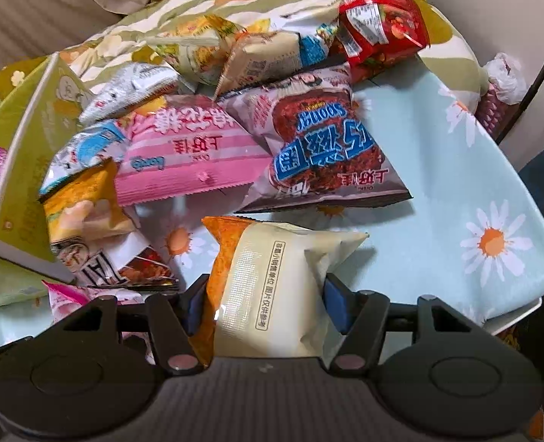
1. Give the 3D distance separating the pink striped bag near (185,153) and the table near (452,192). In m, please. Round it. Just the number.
0.19
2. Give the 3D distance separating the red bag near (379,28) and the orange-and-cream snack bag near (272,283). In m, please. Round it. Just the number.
0.21
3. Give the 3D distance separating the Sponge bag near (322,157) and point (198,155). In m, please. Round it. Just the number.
0.09
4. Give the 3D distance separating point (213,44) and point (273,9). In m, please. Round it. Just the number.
0.61
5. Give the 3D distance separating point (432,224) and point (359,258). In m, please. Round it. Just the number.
0.06
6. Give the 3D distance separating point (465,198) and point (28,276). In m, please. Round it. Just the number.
0.39
